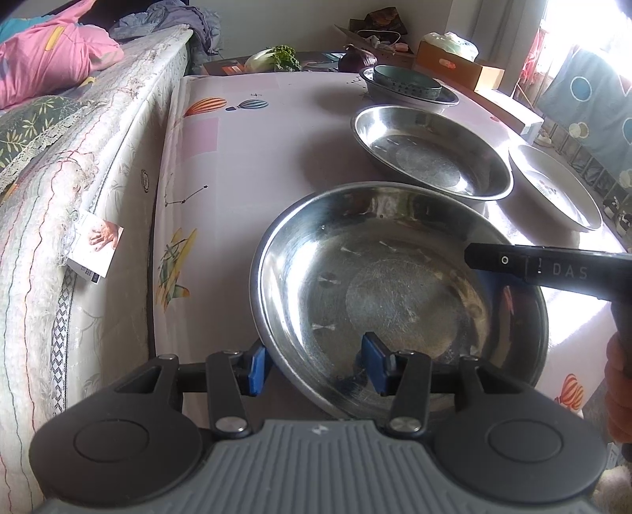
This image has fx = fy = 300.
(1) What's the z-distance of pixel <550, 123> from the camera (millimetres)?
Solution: Close to 1686mm.
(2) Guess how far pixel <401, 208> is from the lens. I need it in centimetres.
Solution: Approximately 20.6cm.
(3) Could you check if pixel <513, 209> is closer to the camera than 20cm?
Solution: nope
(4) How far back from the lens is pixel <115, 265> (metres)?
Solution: The depth is 0.289m.
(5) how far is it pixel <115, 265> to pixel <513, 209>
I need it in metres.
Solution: Estimated: 0.478m.
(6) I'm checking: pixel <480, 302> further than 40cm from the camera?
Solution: nope
